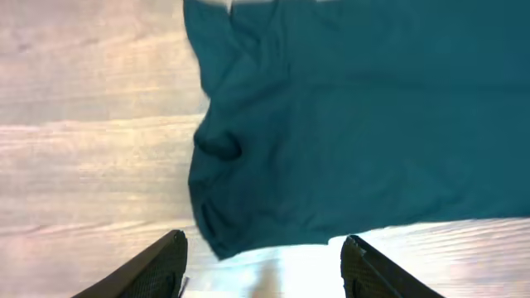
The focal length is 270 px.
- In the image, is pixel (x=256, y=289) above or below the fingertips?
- below
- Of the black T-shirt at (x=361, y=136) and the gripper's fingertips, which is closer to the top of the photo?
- the black T-shirt at (x=361, y=136)
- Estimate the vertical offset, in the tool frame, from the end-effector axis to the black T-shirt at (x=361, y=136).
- down 8.2 centimetres
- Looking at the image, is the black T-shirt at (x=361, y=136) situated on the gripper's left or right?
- right
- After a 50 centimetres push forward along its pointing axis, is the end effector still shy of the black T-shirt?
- no
